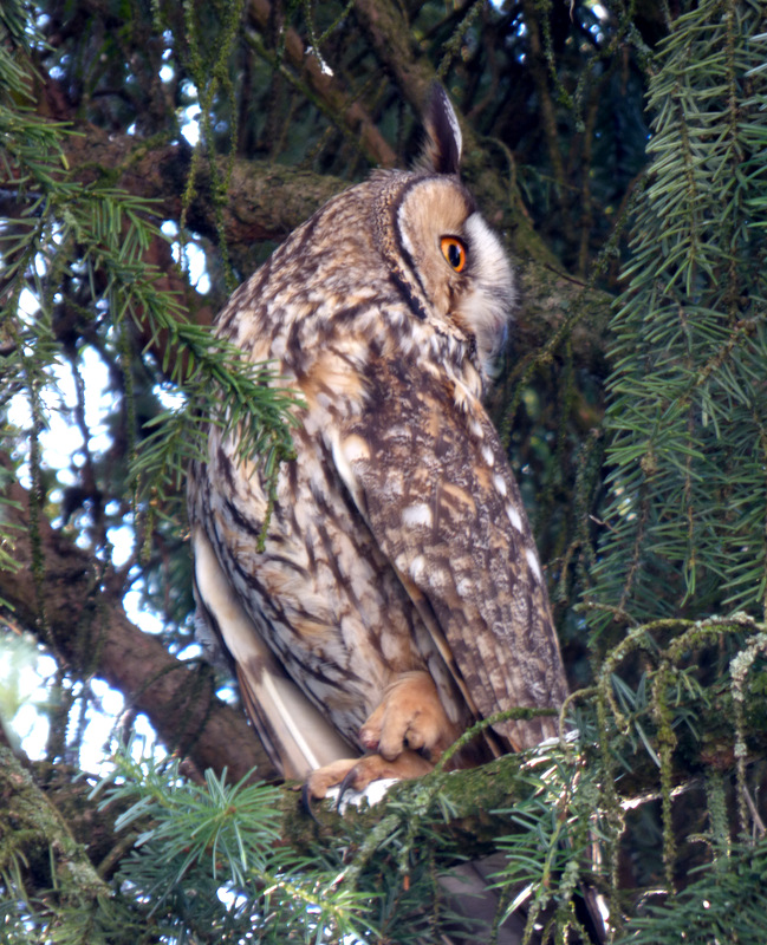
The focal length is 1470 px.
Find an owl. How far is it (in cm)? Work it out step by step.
Pixel: (378, 495)
Edges: (372, 779), (437, 88)
Size in the image = √((437 - 372)² + (779 - 88)²) = 694 px
Physical size ≈ 28.0 cm
Depth = focal length · physical size / size in the image = 1470 · 28.0 / 694 = 59.3 cm
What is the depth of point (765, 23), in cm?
53.4
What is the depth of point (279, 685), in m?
0.632
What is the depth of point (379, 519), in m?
0.564
